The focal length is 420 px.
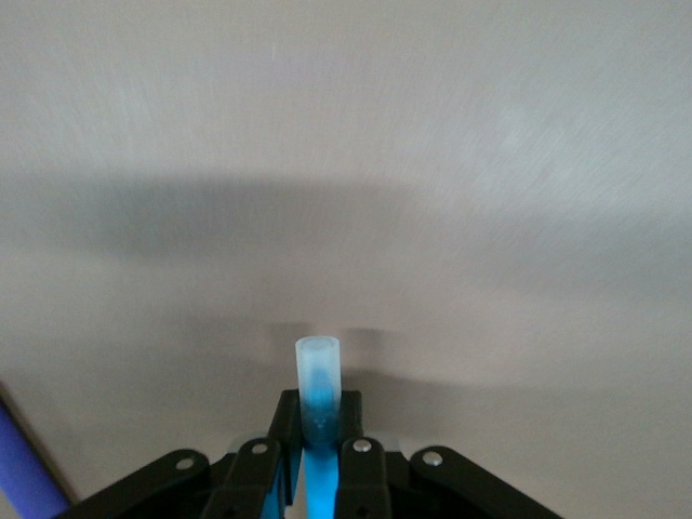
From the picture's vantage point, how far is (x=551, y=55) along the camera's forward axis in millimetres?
143

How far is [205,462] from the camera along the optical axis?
110 millimetres

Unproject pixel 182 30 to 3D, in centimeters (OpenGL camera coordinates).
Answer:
(-6.0, 8.4, -15.0)

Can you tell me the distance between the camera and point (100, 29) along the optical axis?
152mm

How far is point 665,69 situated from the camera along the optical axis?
14.2 centimetres

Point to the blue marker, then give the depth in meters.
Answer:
[319,381], 0.138 meters

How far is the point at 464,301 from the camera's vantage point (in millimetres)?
161

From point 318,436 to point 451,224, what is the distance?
88mm

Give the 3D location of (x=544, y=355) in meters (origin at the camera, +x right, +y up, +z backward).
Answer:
(0.076, -0.037, -0.162)

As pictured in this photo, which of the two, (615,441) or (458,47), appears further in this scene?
(615,441)

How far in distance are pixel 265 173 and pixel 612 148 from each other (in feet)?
0.412

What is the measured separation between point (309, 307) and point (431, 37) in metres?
0.108

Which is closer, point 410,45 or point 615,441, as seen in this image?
point 410,45

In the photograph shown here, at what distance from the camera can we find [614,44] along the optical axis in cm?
14.1

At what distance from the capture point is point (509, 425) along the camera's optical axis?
0.168 meters

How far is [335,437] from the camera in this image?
13.8 cm

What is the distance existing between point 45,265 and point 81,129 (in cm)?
5.8
